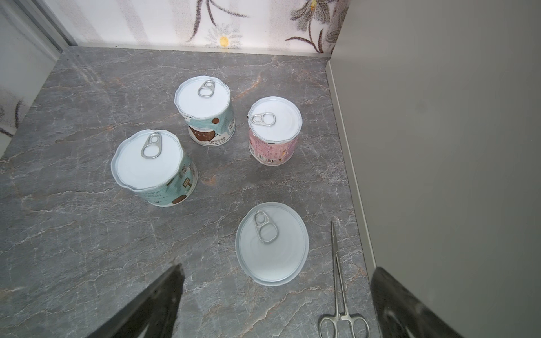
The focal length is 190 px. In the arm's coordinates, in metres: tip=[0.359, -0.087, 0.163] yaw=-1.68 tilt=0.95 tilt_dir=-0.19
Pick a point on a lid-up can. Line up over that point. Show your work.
Lid-up can: pixel (272, 243)
Spot straight below the gripper: (263, 273)
Offset right in the picture ~ 0.008 m
Offset up in the picture ~ 0.026 m
Picture right, in the arm's axes = (cos(yaw), sin(yaw)) = (cos(-1.68), sin(-1.68)) = (-0.109, -0.994)
Picture up, in the arm's axes = (-sin(yaw), cos(yaw)) = (0.994, -0.109)
Move = offset right * picture right + offset up * picture up = 0.008 * (-0.109, -0.994) + 0.026 * (0.994, -0.109) = (0.025, -0.011) m
Target = tip + move = (0.359, -0.087) + (0.025, -0.011) = (0.384, -0.098) m
Length of the move = sqrt(0.025**2 + (-0.011)**2) = 0.027 m
Already lined up (within 0.02 m)? 0.027 >= 0.02, so no
